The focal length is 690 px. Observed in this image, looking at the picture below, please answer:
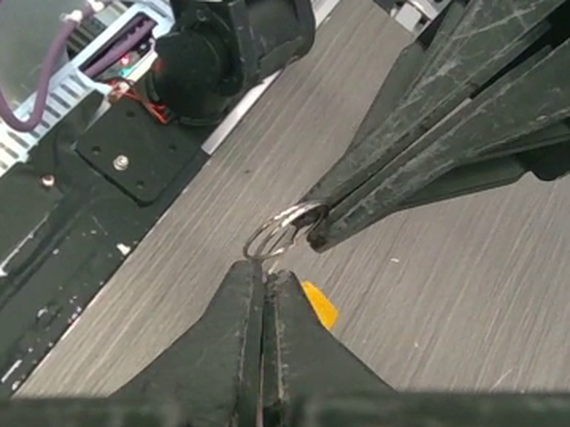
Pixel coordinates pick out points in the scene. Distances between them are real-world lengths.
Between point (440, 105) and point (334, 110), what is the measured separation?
445mm

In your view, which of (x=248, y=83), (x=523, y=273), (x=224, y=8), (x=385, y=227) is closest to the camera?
(x=224, y=8)

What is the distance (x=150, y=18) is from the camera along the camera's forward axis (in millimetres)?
558

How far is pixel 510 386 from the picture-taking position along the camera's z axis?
1.840ft

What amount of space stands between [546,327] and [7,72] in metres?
0.485

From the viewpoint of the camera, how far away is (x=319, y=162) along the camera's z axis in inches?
22.53

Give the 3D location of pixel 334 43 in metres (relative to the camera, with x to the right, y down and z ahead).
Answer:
(0.045, -0.155, 0.626)

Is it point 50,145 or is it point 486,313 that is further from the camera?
point 486,313

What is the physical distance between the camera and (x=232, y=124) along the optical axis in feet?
1.815

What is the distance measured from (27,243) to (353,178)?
1.148ft

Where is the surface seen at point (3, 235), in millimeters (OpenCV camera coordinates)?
(-186, 15, 452)

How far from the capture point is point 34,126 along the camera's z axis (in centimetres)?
48.3

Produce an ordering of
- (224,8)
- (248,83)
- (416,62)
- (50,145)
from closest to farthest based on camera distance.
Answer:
1. (416,62)
2. (224,8)
3. (248,83)
4. (50,145)

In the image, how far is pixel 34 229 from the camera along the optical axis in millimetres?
462

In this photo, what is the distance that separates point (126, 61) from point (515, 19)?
430 mm

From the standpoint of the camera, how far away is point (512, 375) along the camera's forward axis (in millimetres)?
565

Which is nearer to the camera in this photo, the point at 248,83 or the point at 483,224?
the point at 248,83

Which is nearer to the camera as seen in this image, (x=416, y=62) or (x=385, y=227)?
(x=416, y=62)

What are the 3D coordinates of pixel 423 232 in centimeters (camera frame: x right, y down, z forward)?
(11.7, 1.6, 58.4)

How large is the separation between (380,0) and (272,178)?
0.844 ft

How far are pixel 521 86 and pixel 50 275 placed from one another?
1.235ft

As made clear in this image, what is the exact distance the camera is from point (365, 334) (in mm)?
529

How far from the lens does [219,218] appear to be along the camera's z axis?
0.519 metres
